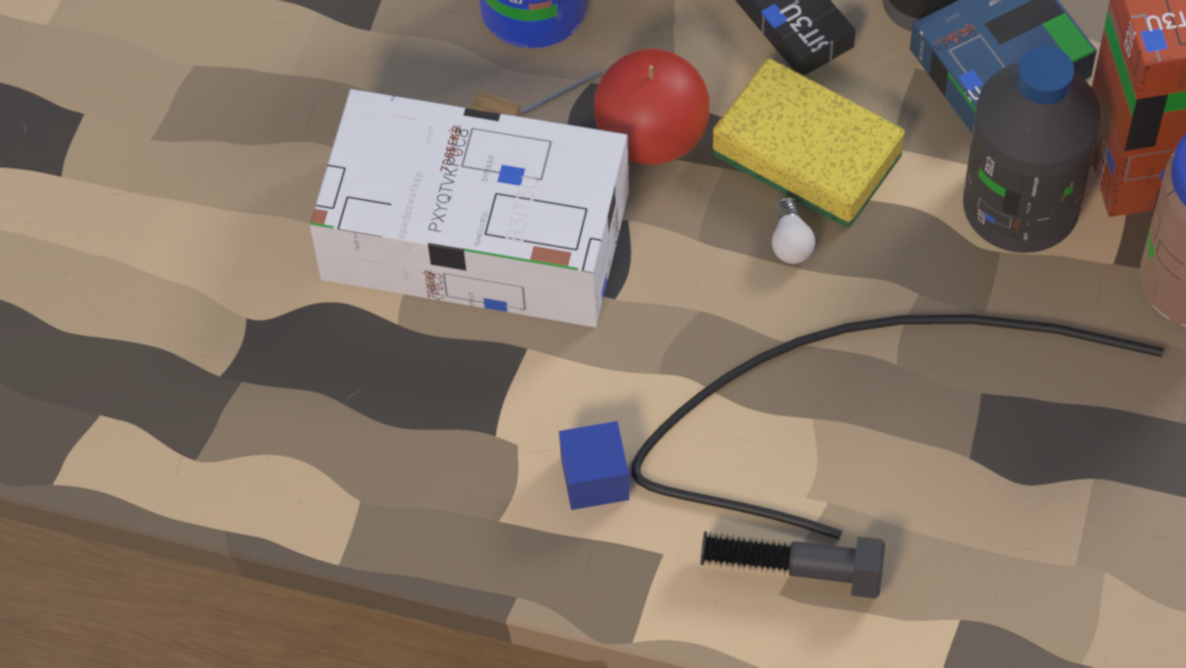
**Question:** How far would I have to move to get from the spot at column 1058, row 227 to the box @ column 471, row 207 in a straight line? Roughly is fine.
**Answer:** 0.3 m

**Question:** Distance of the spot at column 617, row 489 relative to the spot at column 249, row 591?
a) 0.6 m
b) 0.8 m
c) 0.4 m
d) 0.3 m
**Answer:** b)

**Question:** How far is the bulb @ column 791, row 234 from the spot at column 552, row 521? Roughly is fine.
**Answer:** 0.2 m

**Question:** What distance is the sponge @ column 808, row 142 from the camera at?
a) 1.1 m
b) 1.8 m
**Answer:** b)

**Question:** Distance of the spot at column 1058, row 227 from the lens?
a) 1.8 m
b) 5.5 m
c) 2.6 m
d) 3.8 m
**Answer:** a)

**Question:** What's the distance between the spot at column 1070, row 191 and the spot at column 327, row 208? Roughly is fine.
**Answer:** 0.4 m

